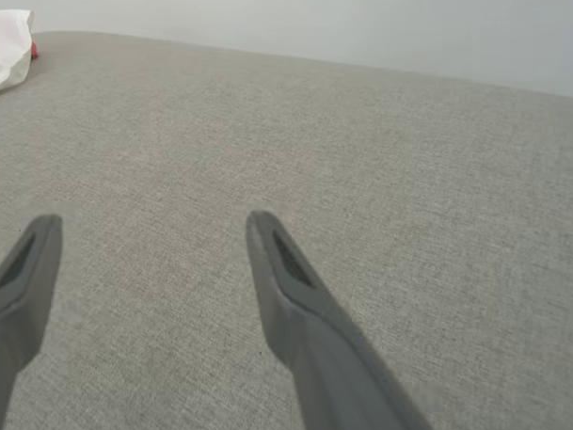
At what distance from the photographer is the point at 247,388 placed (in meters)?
0.164

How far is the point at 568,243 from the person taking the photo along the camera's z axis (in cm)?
21.8

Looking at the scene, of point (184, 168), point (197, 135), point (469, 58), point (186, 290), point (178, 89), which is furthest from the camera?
point (469, 58)

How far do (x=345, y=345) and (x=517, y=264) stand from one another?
15.2cm

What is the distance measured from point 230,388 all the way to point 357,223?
9.8cm

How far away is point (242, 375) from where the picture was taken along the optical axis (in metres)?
0.167

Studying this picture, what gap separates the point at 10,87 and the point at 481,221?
1.197 feet

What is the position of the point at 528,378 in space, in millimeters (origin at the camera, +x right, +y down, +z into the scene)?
(77, 54, 171)

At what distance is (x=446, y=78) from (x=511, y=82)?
0.194m

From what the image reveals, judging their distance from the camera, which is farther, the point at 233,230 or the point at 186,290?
the point at 233,230

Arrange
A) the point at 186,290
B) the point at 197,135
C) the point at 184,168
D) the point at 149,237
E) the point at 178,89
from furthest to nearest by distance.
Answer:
the point at 178,89 > the point at 197,135 > the point at 184,168 > the point at 149,237 > the point at 186,290

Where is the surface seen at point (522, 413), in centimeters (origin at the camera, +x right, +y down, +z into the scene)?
(7.2, 6.2, 16.2)

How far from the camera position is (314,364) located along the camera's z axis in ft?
0.255

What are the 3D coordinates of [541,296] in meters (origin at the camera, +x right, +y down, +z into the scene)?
(0.093, 0.031, 0.196)

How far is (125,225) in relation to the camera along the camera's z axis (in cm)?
22.2

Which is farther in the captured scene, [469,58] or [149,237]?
[469,58]

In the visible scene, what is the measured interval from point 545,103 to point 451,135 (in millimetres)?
83

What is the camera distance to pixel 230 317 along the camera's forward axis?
0.604 ft

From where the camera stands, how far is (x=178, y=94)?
333mm

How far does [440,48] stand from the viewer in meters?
0.519

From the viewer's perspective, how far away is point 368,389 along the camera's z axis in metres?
0.072

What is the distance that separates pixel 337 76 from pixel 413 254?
0.196 meters

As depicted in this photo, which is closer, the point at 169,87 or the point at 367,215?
the point at 367,215
